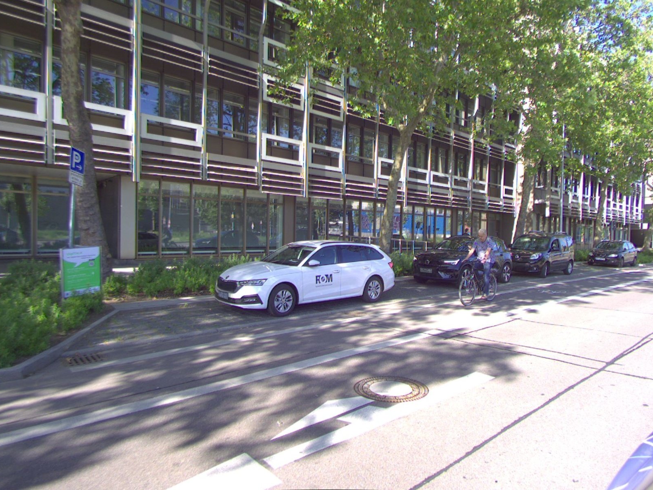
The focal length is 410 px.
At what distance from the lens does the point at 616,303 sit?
963 cm

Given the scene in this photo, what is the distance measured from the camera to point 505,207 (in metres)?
32.1

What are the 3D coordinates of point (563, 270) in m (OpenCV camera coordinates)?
(11.16, 1.15, 19.01)

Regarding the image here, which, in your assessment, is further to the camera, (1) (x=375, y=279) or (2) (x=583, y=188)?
(2) (x=583, y=188)

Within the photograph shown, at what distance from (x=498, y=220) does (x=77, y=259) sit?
32.8 metres

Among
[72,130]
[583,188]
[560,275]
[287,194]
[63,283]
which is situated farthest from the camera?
[583,188]

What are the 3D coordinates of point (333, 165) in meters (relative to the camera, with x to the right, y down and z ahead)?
(0.36, -3.82, 20.17)

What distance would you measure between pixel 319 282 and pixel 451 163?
21216 mm

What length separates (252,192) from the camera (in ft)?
63.5

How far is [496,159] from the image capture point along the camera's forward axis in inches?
1304

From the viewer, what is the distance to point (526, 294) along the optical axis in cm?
1125

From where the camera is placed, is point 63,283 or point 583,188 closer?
point 63,283

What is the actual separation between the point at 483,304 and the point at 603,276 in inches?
406

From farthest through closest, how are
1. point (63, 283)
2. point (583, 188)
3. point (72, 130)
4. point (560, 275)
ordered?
point (583, 188) > point (560, 275) > point (72, 130) > point (63, 283)

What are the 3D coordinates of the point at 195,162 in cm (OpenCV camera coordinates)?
(-501, -304, 1554)

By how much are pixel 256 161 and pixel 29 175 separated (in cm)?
868

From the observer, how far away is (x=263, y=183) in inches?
693

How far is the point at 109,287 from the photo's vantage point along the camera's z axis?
8.91 meters

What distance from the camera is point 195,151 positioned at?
15598mm

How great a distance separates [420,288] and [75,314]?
8.83 meters

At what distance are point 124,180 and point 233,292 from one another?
948 centimetres

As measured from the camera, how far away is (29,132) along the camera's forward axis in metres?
12.3

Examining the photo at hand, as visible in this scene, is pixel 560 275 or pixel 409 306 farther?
pixel 560 275
